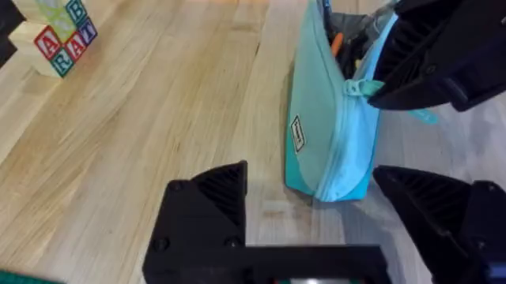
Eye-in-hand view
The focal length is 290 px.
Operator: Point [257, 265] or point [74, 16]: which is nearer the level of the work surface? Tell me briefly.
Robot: The one that's lower is point [74, 16].
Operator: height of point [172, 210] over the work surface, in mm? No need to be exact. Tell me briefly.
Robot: Point [172, 210] is 170 millimetres above the work surface.
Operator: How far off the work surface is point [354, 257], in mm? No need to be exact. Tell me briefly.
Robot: Relative to the work surface, the height of point [354, 257] is 187 millimetres.
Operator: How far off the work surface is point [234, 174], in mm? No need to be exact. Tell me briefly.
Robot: Point [234, 174] is 152 millimetres above the work surface.
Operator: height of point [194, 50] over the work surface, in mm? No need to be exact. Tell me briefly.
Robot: Measured up from the work surface, point [194, 50] is at 0 millimetres.
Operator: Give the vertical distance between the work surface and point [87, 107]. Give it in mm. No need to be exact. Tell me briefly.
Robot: Point [87, 107] is 0 millimetres above the work surface.
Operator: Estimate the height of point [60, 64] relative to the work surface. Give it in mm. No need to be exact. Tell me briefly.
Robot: Relative to the work surface, the height of point [60, 64] is 16 millimetres.
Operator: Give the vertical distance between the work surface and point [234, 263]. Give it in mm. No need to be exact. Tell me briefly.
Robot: Point [234, 263] is 185 millimetres above the work surface.
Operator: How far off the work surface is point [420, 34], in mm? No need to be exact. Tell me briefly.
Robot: Measured up from the work surface, point [420, 34] is at 142 millimetres.
